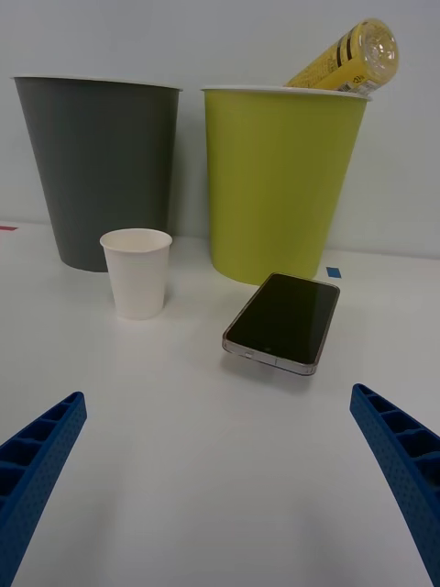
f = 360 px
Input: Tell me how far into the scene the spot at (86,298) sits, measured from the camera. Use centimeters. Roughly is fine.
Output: approximately 43 centimeters
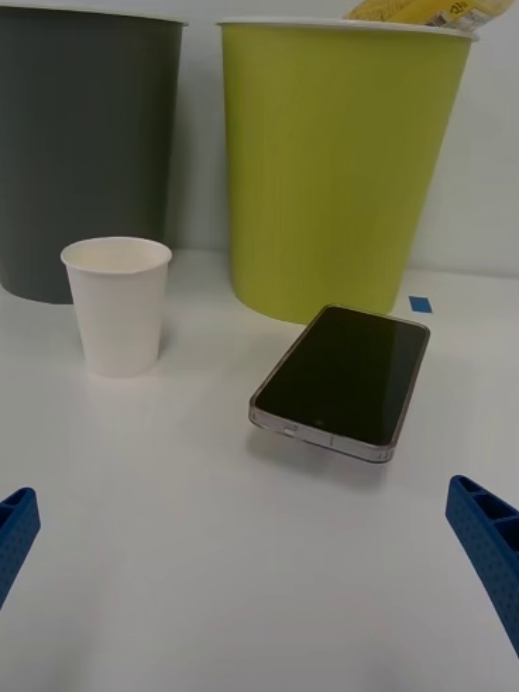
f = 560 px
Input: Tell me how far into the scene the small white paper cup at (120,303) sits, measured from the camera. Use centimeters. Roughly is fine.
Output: approximately 35 centimeters
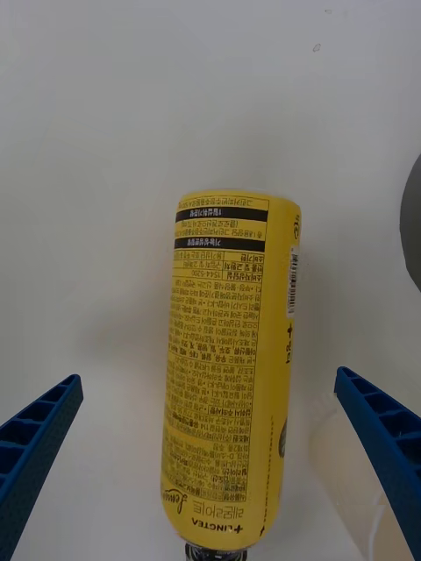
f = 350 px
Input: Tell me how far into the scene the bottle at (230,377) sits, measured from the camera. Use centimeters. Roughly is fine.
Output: approximately 15 centimeters
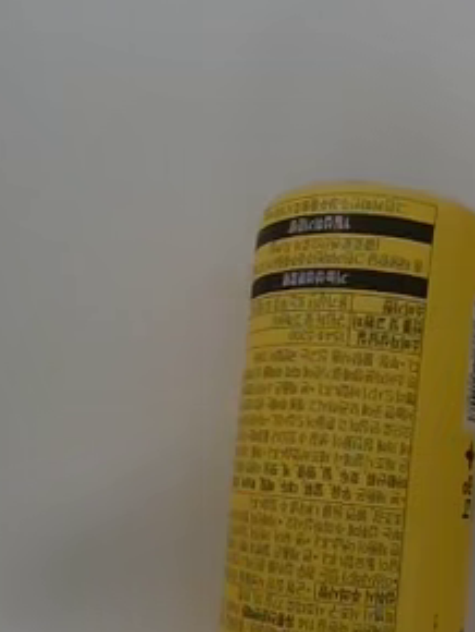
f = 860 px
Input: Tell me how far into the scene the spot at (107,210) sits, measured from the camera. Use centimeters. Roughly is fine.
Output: approximately 27 centimeters
